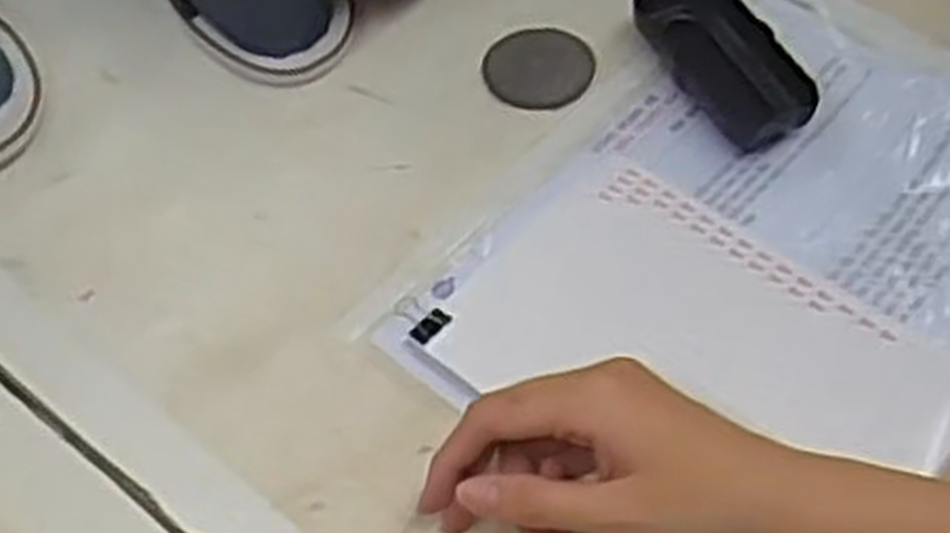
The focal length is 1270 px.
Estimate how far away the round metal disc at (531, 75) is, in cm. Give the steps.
Opposite edges: (480, 70), (596, 70)
Physical size: about 6.1 cm
Apparent size = 596 - 480 = 116 px
Depth = focal length * physical size / apparent size = 1270 * 6.1 / 116 = 66.8 cm
